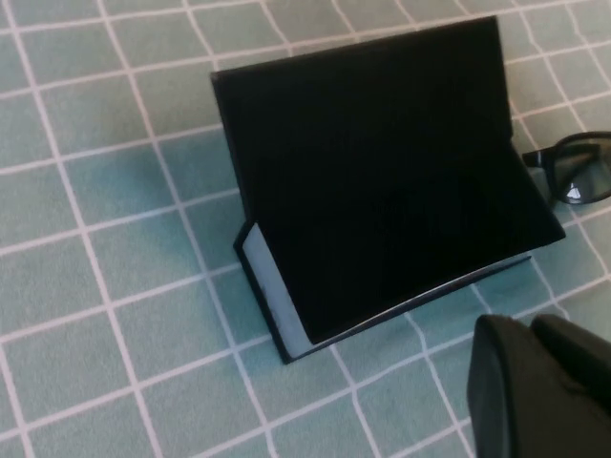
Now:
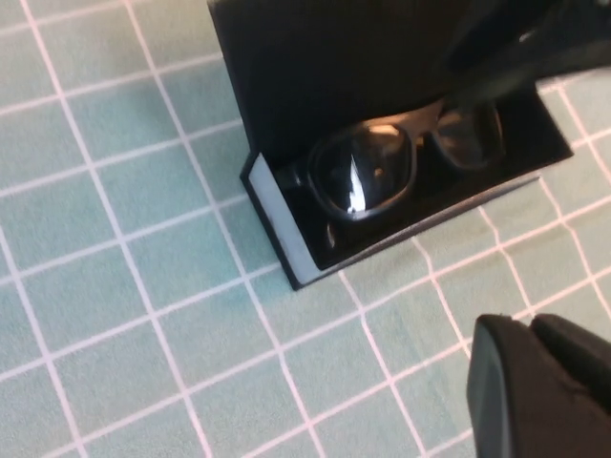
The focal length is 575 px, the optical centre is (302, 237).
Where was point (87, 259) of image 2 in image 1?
[72, 325]
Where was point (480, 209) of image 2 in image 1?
[473, 287]
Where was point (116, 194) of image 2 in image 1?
[107, 259]
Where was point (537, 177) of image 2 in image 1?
[528, 257]
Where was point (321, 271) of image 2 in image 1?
[313, 344]
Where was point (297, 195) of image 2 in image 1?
[291, 265]
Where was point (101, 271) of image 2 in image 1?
[85, 338]
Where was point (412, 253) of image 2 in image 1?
[406, 329]
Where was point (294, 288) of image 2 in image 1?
[284, 362]
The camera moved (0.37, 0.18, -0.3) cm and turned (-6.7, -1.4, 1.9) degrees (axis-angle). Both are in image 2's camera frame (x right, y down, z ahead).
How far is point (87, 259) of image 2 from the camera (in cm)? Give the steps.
In image 1: (72, 325)
Lens distortion: small
With the camera's turn undone = (72, 325) rotated by (6.7, 1.4, -1.9) degrees = (93, 264)
Parallax in x = 93 - 87 = 6 px, too small to triangulate
Depth by eye ≈ 27.6 cm
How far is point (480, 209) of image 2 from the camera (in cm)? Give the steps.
In image 1: (473, 287)
Lens distortion: small
With the camera's turn undone = (473, 287) rotated by (6.7, 1.4, -1.9) degrees = (488, 214)
Parallax in x = 488 - 480 = 8 px, too small to triangulate
Depth by eye ≈ 33.3 cm
